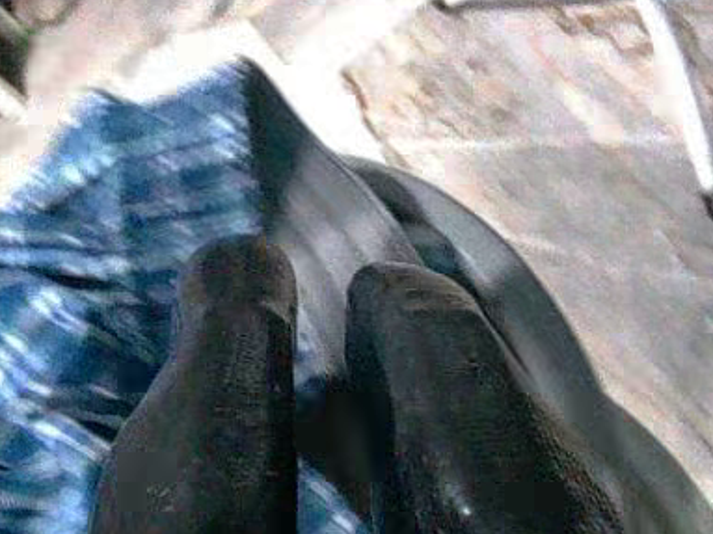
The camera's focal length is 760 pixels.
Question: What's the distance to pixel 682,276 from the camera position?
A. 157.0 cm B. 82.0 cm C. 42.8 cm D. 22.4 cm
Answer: B

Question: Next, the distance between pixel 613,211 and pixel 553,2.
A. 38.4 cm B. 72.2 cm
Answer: A

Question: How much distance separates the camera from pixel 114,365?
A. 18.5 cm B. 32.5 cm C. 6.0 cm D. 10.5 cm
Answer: A

